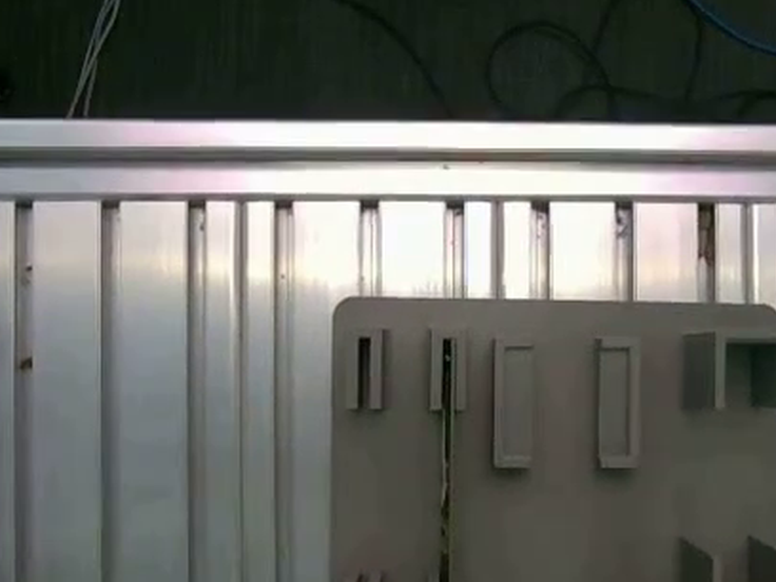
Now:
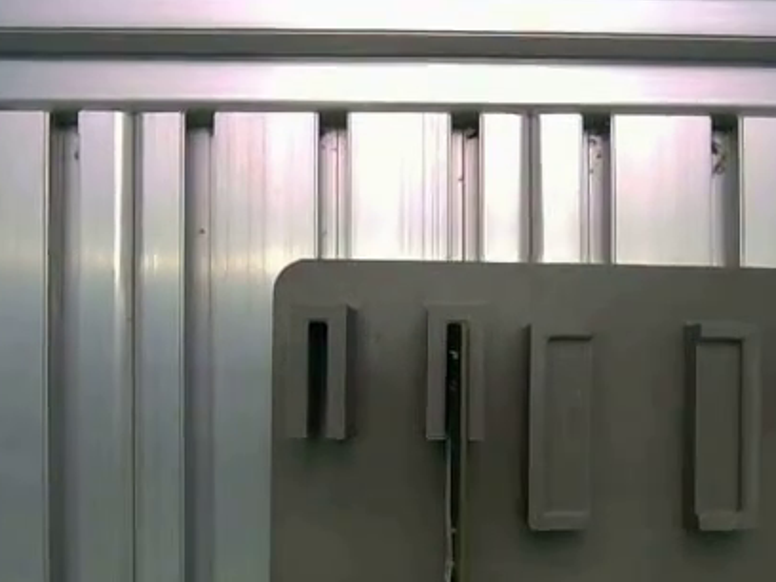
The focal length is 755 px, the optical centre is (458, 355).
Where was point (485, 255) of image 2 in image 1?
[468, 292]
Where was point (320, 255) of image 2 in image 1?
[361, 293]
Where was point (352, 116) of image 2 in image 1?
[382, 203]
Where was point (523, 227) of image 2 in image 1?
[493, 273]
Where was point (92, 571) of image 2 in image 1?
[215, 496]
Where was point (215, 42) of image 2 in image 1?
[293, 155]
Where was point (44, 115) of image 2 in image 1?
[185, 203]
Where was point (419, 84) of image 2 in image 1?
[424, 182]
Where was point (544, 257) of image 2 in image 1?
[506, 294]
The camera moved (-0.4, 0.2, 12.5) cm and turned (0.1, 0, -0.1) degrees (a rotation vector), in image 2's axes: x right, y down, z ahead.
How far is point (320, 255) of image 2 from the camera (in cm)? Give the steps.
Match in image 1: (361, 293)
Lens distortion: small
Corrected for the turn = (361, 293) rotated by (-0.1, 0, 0.1) degrees = (361, 294)
Shift in x = 361 - 320 = 41 px
Pixels from centre = 361 - 458 = -97 px
Depth = (focal length * move right - pixels from centre * move ahead) / shift = (755 * (-0.4) - (-97) * 12.5) / 41 = (-302 - (-1212.5)) / 41 = 910.5 / 41 = 22.2 cm
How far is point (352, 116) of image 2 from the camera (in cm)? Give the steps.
Match in image 1: (382, 203)
Lens distortion: small
Corrected for the turn = (382, 203) rotated by (-0.1, 0, 0.1) degrees = (382, 204)
Shift in y = 204 - 116 = 88 px
Pixels from centre = 204 - 355 = -151 px
Depth = (focal length * move down - pixels from centre * move ahead) / shift = (755 * 0.2 - (-151) * 12.5) / 88 = (151 - (-1887.5)) / 88 = 2038.5 / 88 = 23.2 cm
